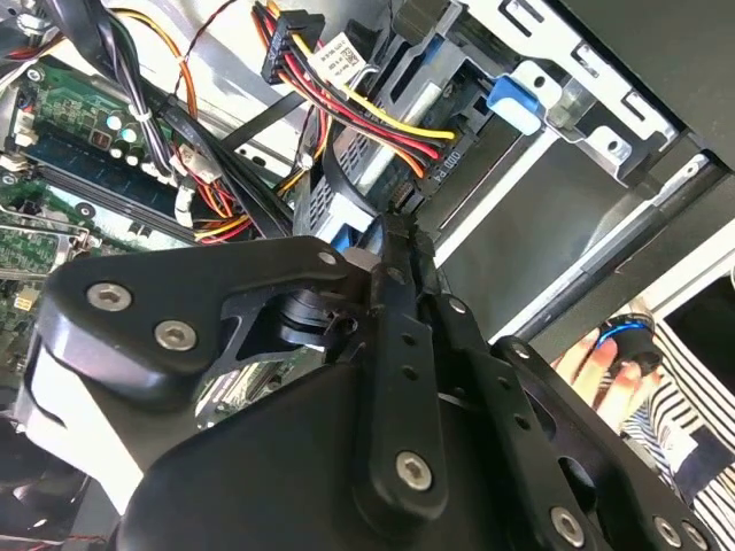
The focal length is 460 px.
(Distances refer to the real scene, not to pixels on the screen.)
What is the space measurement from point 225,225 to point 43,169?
0.390 feet

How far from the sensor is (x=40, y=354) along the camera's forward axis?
0.071 m

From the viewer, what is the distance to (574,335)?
0.177 m

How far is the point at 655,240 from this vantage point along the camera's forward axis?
15.2 cm

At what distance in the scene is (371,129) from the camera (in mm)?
145

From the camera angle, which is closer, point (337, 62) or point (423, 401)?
point (423, 401)

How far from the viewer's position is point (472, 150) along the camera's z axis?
0.489ft

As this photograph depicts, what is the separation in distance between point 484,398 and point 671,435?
0.726 meters

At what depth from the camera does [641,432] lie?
748mm

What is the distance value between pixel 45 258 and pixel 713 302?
2.643 feet

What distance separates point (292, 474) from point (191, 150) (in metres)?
0.210

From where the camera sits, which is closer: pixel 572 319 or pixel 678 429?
pixel 572 319

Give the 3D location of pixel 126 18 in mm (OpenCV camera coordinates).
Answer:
(-127, -135, 239)

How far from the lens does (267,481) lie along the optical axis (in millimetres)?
60

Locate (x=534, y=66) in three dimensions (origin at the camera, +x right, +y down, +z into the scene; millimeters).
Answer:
(48, -59, 128)

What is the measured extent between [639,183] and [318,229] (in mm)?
112

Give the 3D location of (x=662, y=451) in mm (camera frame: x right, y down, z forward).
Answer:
(439, 264, 666)

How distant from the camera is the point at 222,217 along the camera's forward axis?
24.0cm

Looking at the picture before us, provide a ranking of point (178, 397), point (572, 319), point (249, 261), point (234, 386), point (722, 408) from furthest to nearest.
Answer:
1. point (722, 408)
2. point (234, 386)
3. point (572, 319)
4. point (249, 261)
5. point (178, 397)

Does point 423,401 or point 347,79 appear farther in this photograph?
point 347,79

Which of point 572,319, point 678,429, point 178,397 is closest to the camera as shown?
point 178,397

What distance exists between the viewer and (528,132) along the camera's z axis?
13.7cm

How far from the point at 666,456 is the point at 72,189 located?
796 millimetres
